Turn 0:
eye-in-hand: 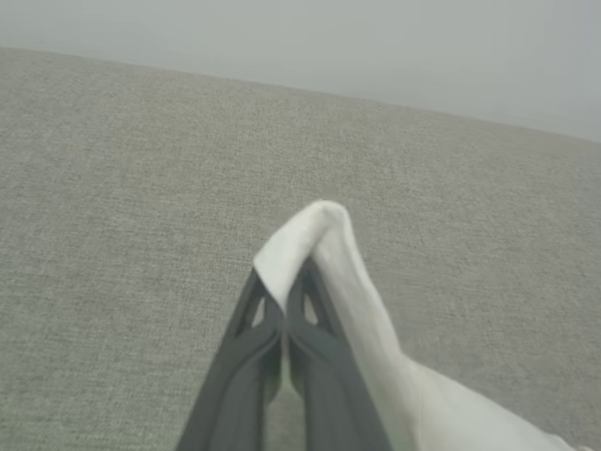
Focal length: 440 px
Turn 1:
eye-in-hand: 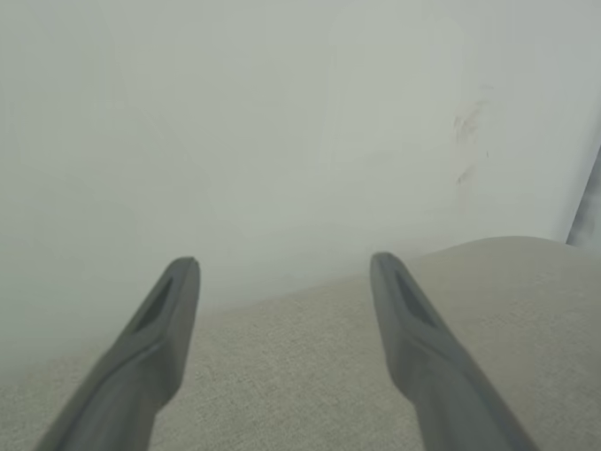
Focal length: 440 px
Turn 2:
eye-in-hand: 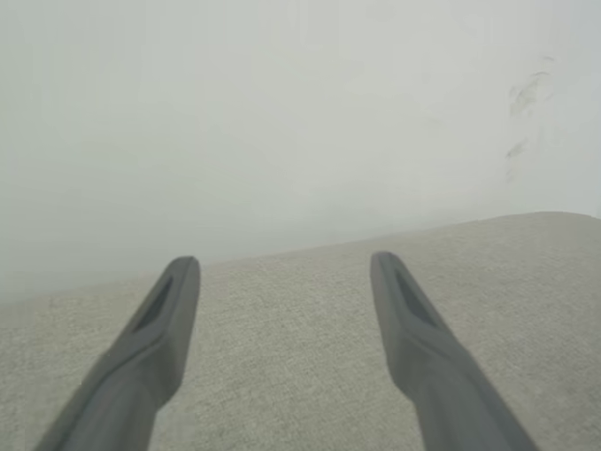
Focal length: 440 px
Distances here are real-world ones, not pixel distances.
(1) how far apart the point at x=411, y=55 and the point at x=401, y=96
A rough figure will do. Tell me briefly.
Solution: I'd say 50 millimeters.
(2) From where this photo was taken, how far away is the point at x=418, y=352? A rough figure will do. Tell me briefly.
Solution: It's roughly 77 millimeters from the lens.
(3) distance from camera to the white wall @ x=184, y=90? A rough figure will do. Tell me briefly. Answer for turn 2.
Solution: Close to 434 millimeters.
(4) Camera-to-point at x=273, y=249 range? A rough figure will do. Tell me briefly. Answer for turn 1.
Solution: Somewhere near 559 millimeters.
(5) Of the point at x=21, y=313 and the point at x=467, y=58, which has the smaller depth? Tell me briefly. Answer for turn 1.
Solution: Looks like the point at x=21, y=313.
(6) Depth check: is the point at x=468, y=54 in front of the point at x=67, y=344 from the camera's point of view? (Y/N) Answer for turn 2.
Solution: N
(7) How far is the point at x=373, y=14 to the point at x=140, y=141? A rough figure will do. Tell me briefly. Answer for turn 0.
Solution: I get 344 millimeters.
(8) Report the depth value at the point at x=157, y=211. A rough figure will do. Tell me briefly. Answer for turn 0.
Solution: 217 millimeters.
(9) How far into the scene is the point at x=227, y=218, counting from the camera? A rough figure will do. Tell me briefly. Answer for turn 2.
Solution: Roughly 518 millimeters from the viewpoint.
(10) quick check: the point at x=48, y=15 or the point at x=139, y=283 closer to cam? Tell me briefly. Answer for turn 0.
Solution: Should be the point at x=139, y=283.
